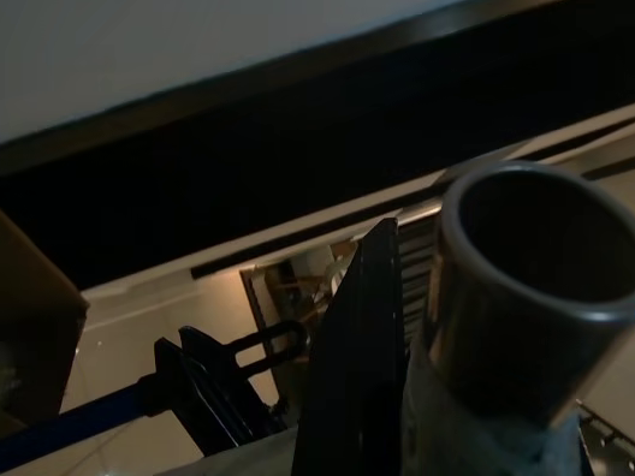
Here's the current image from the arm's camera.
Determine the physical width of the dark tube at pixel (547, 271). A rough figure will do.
1 in

